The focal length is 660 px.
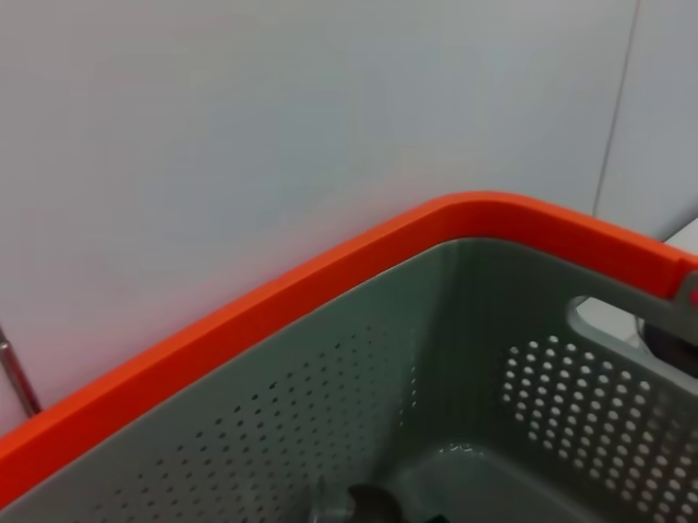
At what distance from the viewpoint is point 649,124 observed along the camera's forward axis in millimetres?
493

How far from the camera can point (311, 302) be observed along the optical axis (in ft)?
0.992

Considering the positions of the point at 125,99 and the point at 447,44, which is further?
the point at 447,44

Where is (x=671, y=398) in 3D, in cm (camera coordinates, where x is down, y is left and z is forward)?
(6.3, -15.6, 31.8)

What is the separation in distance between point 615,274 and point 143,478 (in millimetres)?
228

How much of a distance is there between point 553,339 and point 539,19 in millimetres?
169

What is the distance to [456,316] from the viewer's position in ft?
1.196

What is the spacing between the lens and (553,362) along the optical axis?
1.174ft

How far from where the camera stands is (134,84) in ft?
0.745

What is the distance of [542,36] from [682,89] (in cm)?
20.5

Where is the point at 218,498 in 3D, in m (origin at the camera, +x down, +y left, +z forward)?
(0.110, 0.058, 0.315)

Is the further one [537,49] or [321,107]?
[537,49]

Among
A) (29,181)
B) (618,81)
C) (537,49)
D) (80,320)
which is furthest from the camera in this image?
(618,81)

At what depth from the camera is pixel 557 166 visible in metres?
0.433

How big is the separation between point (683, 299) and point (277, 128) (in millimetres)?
190

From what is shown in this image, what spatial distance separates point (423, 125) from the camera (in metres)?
0.331

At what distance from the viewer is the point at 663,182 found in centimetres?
56.0

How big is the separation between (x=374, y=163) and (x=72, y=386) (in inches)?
6.54

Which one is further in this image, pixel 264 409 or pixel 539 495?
pixel 539 495

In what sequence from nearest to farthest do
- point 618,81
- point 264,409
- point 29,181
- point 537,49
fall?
point 29,181, point 264,409, point 537,49, point 618,81

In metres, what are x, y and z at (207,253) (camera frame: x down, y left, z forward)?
(-0.005, 0.056, 0.280)

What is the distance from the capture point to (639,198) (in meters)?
0.542

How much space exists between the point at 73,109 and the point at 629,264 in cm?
23.9
